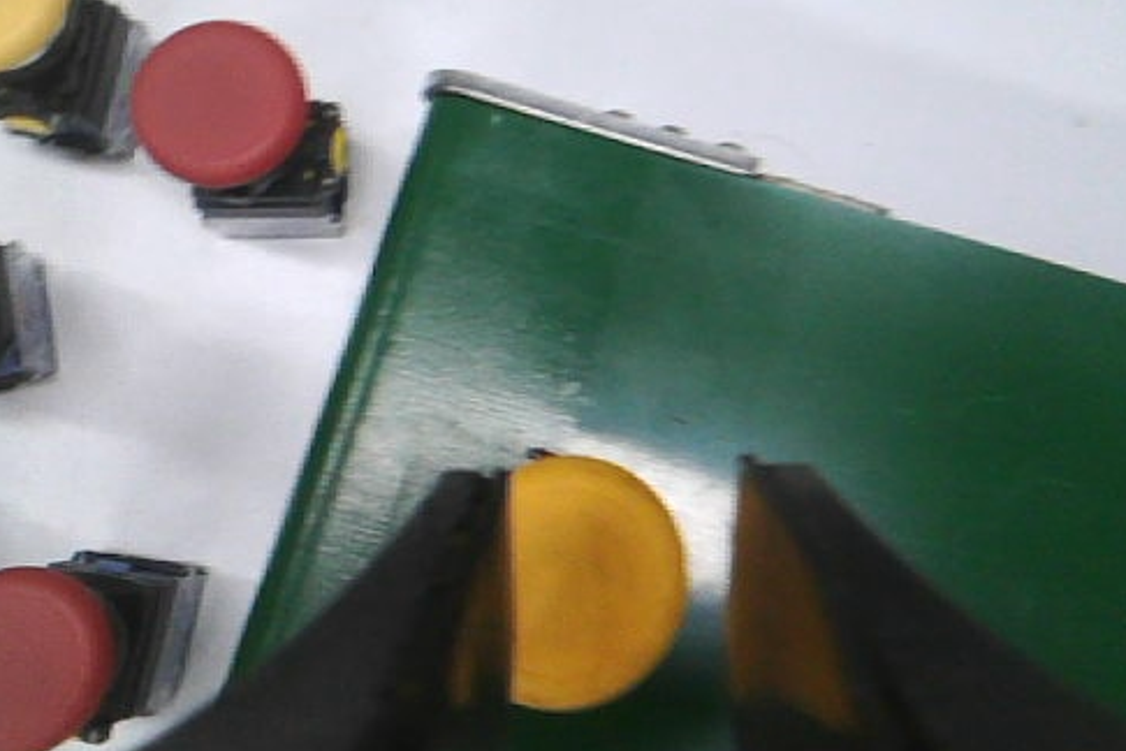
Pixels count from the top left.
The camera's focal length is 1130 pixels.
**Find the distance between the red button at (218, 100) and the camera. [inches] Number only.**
10

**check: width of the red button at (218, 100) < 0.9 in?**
no

